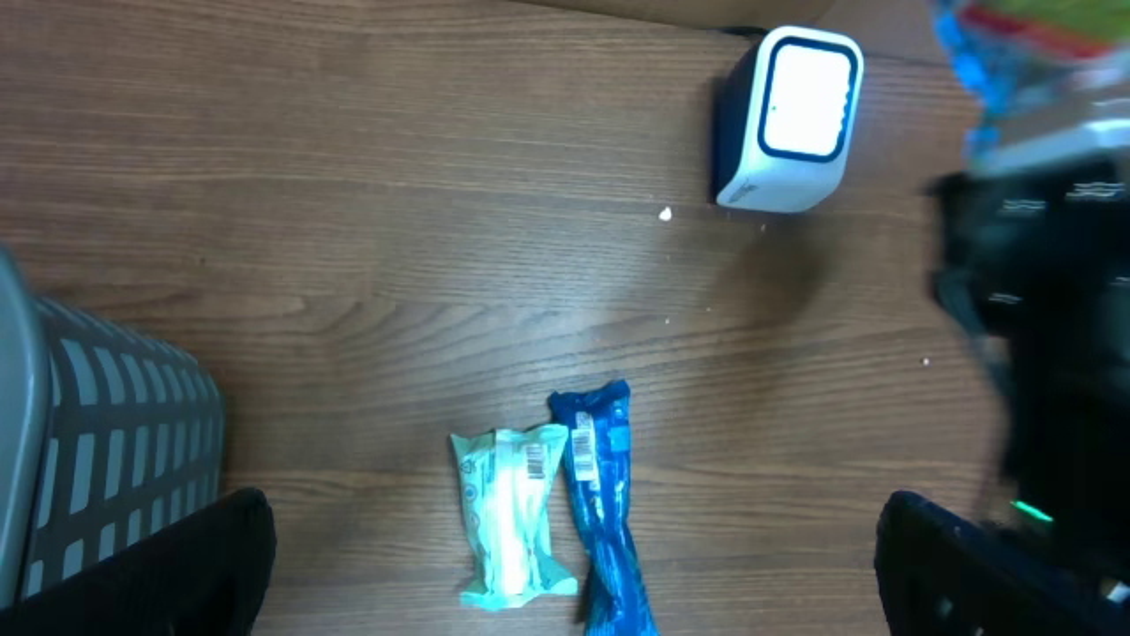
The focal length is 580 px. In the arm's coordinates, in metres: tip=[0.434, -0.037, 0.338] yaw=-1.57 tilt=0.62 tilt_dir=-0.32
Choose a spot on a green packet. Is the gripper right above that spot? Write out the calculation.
Green packet: pixel (507, 460)
Where the gripper would land: (461, 420)
Error right in the image ≈ 0.030 m
Error up in the image ≈ -0.025 m
Image right, in the arm's axes = (cos(yaw), sin(yaw)) = (cos(-1.57), sin(-1.57)) = (0.001, -1.000)
Image up, in the arm's axes = (-sin(yaw), cos(yaw)) = (1.000, 0.001)
Move = error right × image right + error up × image up = 0.030 × (0.001, -1.000) + (-0.025) × (1.000, 0.001) = (-0.025, -0.030) m
Target = tip + move = (0.434, -0.037) + (-0.025, -0.030) = (0.409, -0.067) m
Distance to move = √((-0.025)² + (-0.030)²) = 0.039 m
Lined up (within 0.02 m)? 0.039 ≥ 0.02, so no
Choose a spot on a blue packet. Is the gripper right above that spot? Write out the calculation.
Blue packet: pixel (590, 412)
Where the gripper would land: (461, 420)
Error right in the image ≈ 0.092 m
Error up in the image ≈ 0.007 m
Image right, in the arm's axes = (cos(yaw), sin(yaw)) = (cos(-1.57), sin(-1.57)) = (0.001, -1.000)
Image up, in the arm's axes = (-sin(yaw), cos(yaw)) = (1.000, 0.001)
Move = error right × image right + error up × image up = 0.092 × (0.001, -1.000) + 0.007 × (1.000, 0.001) = (0.007, -0.092) m
Target = tip + move = (0.434, -0.037) + (0.007, -0.092) = (0.441, -0.129) m
Distance to move = √(0.007² + (-0.092)²) = 0.092 m
Lined up (within 0.02 m)? 0.092 ≥ 0.02, so no
